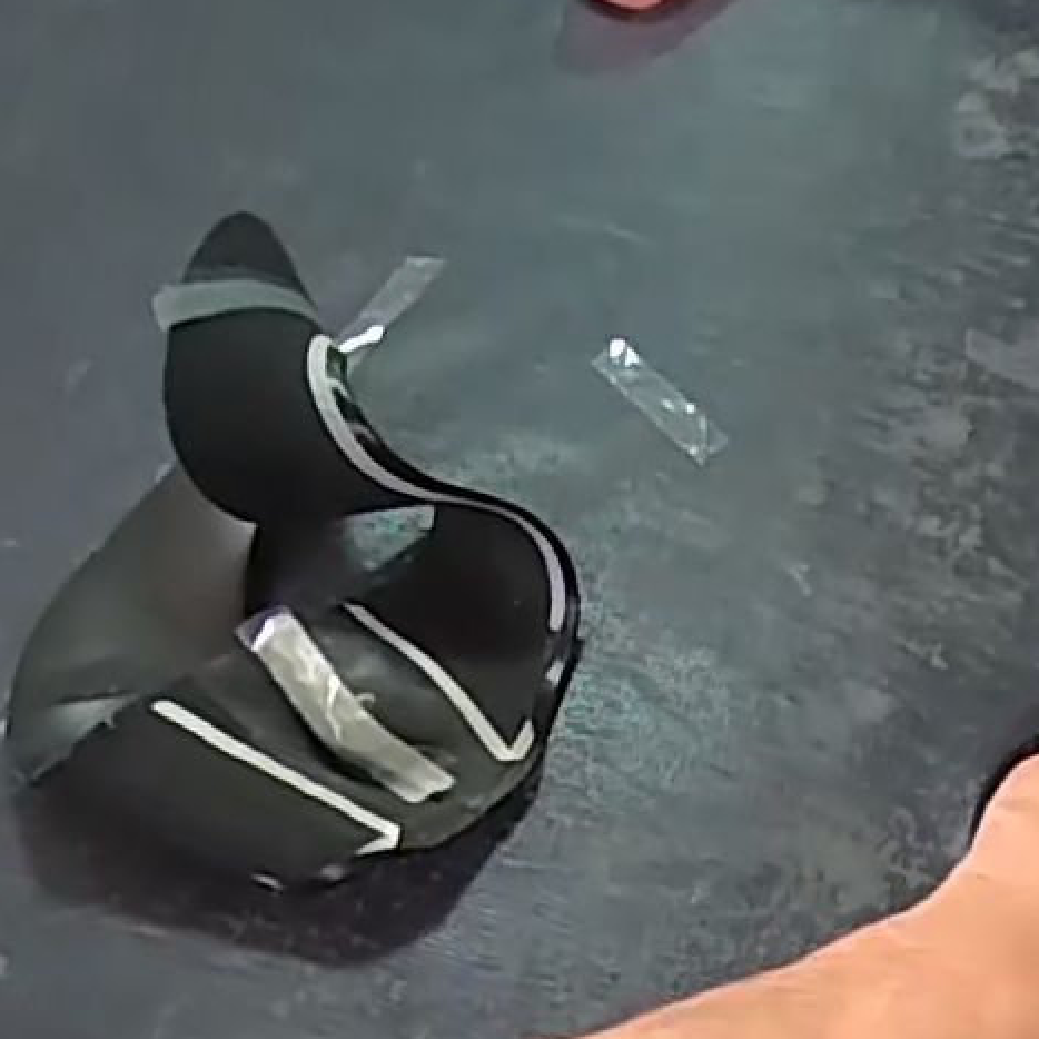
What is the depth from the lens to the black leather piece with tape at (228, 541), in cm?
36.9
